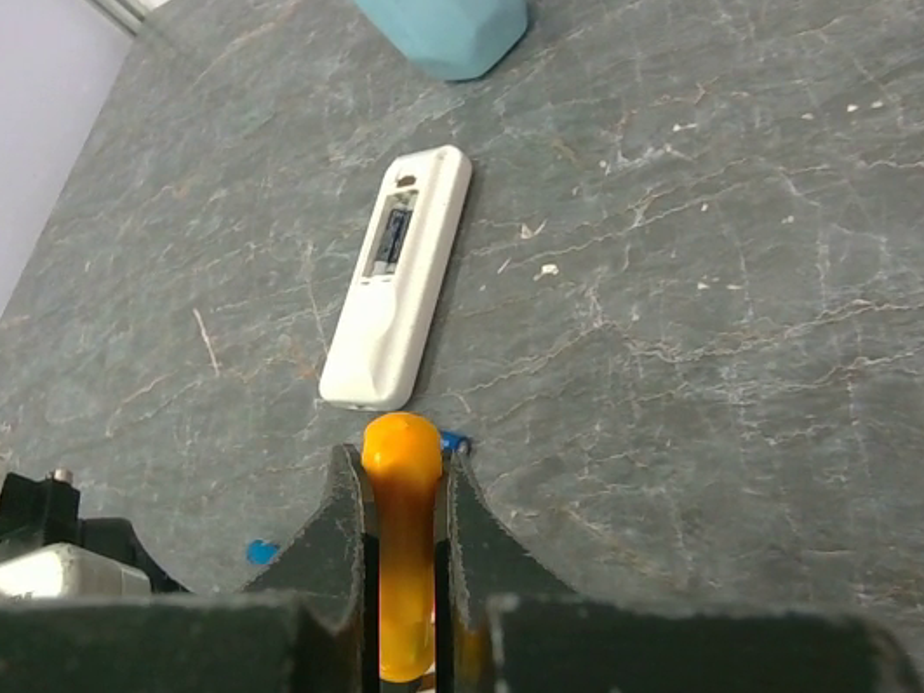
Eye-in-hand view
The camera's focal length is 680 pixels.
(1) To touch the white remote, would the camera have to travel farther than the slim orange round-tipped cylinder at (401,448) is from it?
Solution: Yes
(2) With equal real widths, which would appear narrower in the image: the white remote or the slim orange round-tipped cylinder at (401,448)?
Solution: The white remote
